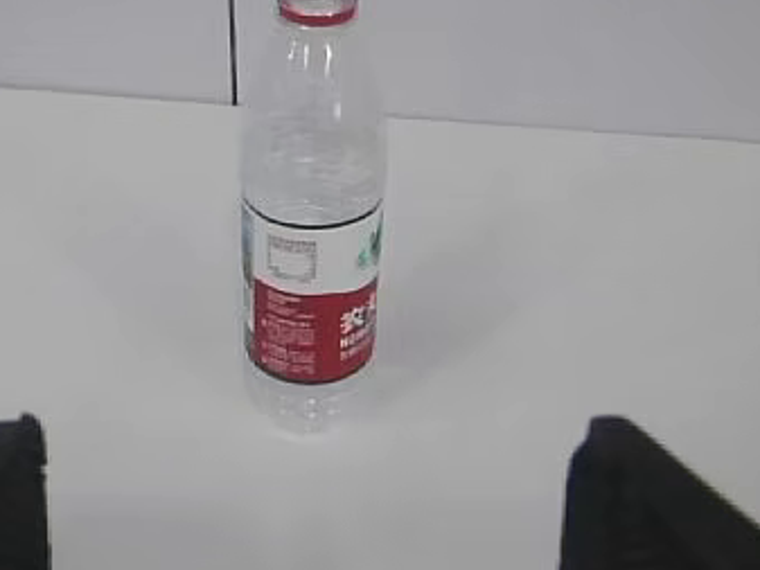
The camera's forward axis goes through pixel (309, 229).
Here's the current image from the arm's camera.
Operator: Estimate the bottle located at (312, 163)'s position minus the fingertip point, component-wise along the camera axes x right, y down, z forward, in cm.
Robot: (0.2, -5.3, 32.5)
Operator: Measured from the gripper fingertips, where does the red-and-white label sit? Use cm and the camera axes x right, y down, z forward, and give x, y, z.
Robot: (0.2, -0.6, 34.9)
